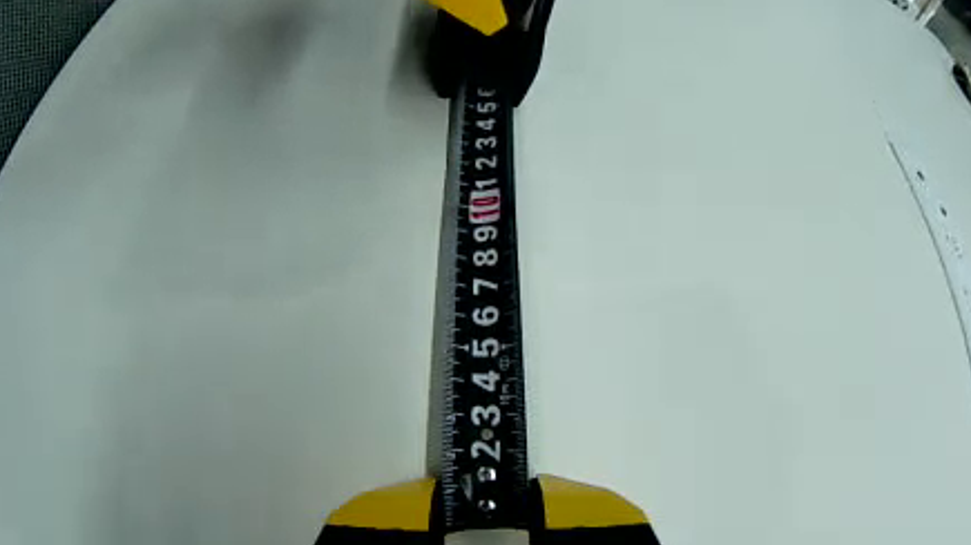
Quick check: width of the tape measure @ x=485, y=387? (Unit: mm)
22 millimetres
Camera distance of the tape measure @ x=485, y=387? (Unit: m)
0.126 metres
